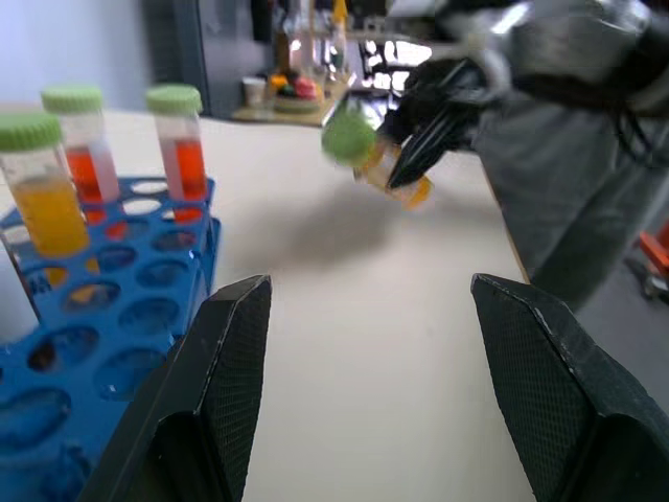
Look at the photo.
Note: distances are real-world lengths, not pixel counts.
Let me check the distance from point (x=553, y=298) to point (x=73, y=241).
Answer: 25.3 cm
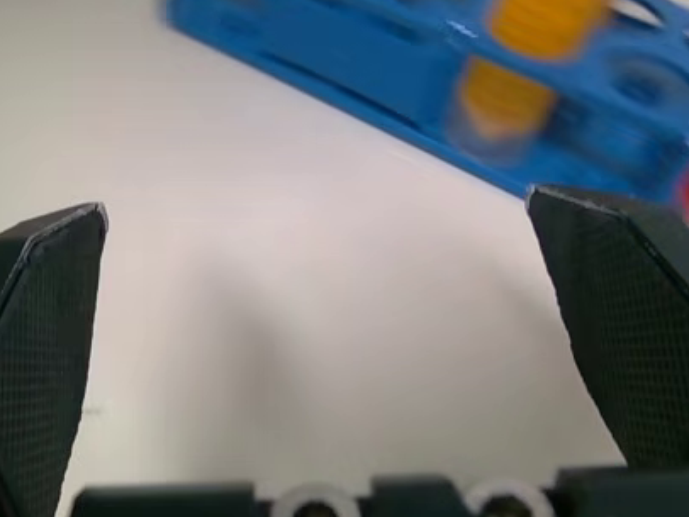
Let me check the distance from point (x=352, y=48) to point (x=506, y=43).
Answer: 5.0 cm
